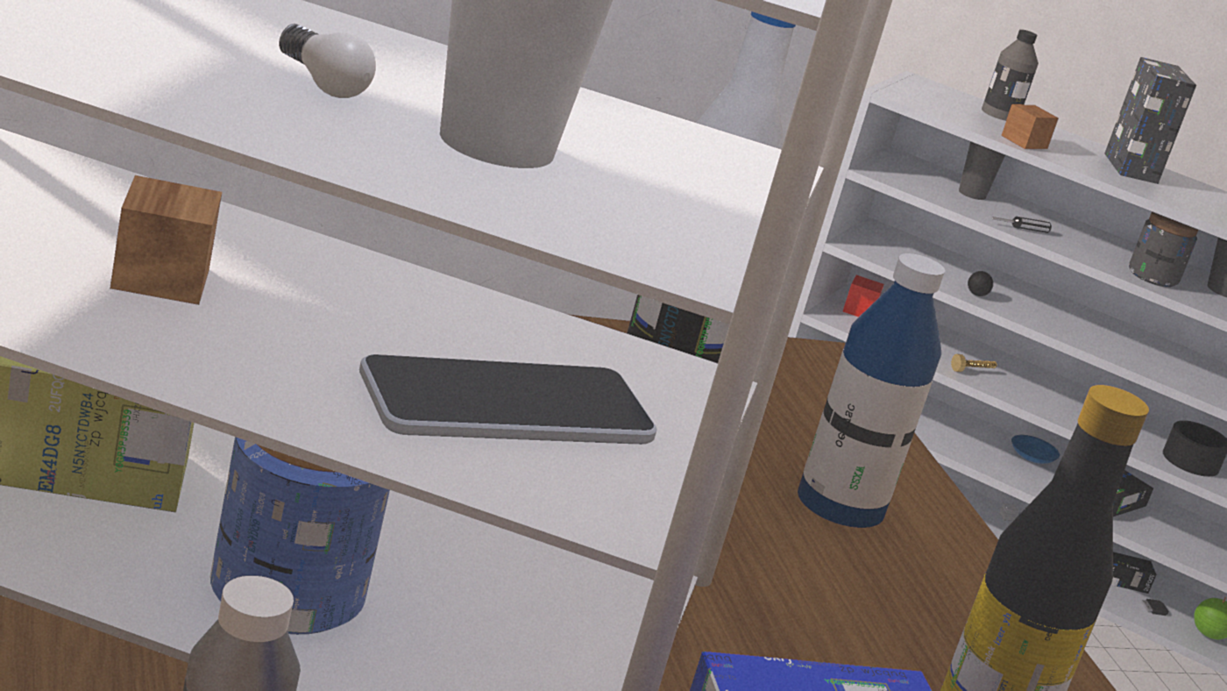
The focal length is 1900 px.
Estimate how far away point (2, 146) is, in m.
1.11
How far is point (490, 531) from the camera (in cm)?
111.4
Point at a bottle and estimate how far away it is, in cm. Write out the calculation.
Location: (875, 400)
Opposite edges: (835, 522), (924, 256)
Apparent size = sqrt((924 - 835)^2 + (522 - 256)^2) = 280 px
Real size: about 18.4 cm
Depth = focal length * real size / apparent size = 1900 * 18.4 / 280 = 124.9 cm
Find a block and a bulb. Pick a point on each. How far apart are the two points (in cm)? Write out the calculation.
Block: at (165, 239), depth: about 97.2 cm
Bulb: at (331, 59), depth: about 91.0 cm
Difference in the image plane: about 12.6 cm
Depth difference = 97.2 - 91.0 = 6.2 cm
Distance = sqrt(difference in the image plane^2 + depth difference^2) = sqrt(12.6^2 + 6.2^2) = 14.0 cm
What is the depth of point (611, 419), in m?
0.97
